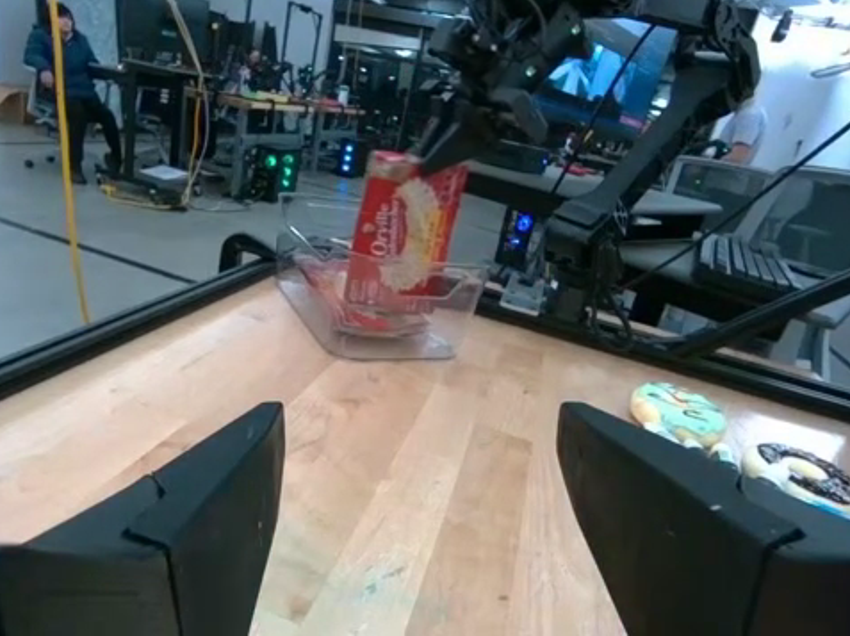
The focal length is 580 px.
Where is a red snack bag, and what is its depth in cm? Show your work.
Position in the image: (407, 216)
Edge pixels: (387, 309), (418, 168)
Span in pixels = sqrt((418 - 387)^2 + (309 - 168)^2) = 144 px
True span: about 13.7 cm
Depth = focal length * true span / span in pixels = 580 * 13.7 / 144 = 55.2 cm
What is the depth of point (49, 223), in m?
3.48
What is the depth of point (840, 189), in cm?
159.6
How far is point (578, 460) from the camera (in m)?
0.10
